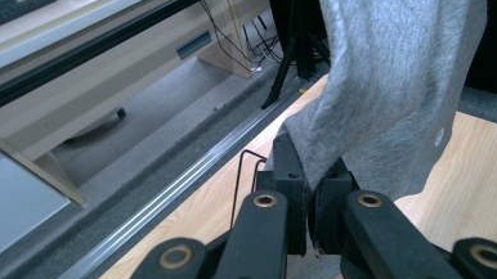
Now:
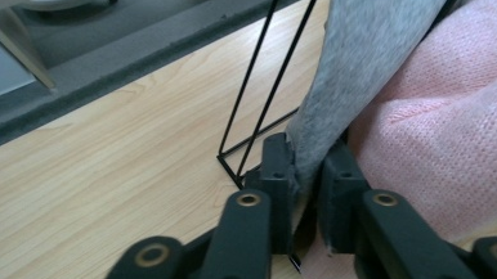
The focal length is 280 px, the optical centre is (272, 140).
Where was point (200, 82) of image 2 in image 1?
[207, 211]
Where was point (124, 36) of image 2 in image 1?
[135, 145]
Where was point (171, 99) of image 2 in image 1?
[191, 227]
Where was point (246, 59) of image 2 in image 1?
[234, 187]
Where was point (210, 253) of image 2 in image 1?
on the gripper
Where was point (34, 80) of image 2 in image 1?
[69, 202]
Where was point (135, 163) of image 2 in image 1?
hidden
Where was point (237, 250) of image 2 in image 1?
on the gripper
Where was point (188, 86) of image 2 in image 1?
[200, 216]
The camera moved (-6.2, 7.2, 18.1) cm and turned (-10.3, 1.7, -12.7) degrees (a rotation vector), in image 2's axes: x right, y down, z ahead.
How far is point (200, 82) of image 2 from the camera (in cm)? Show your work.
Match in image 1: (207, 211)
Lens distortion: small
Without the rotation = (207, 211) rotated by (10.3, -1.7, 12.7) degrees = (192, 143)
Parallax in y = 143 - 82 = 61 px
Pixels from centre = 143 - 140 = 3 px
Depth = (focal length · move down - pixels from centre · move ahead) / parallax = (280 · 7.2 - 3 · 18.1) / 61 = (2016 - 54.3) / 61 = 1961.7 / 61 = 32.2 cm
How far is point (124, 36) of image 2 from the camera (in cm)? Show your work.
Match in image 1: (135, 145)
Lens distortion: small
Without the rotation = (135, 145) rotated by (10.3, -1.7, 12.7) degrees = (129, 62)
Parallax in y = 62 - 36 = 26 px
Pixels from centre = 62 - 140 = -78 px
Depth = (focal length · move down - pixels from centre · move ahead) / parallax = (280 · 7.2 - (-78) · 18.1) / 26 = (2016 - (-1411.8)) / 26 = 3427.8 / 26 = 131.8 cm
